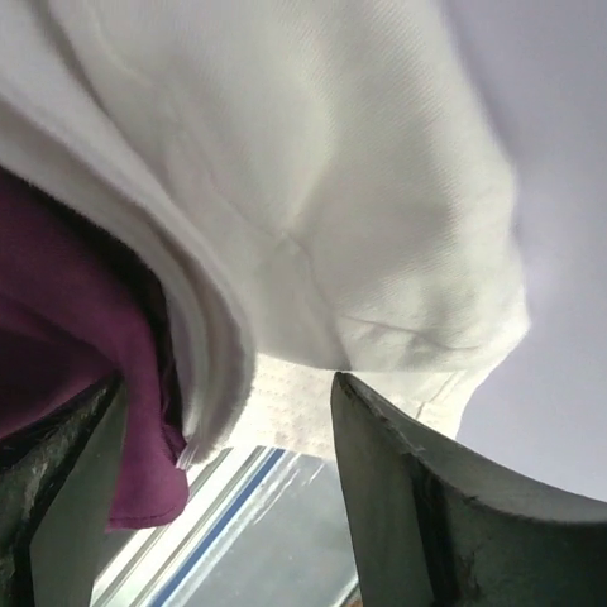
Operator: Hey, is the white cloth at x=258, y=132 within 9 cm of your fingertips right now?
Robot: Yes
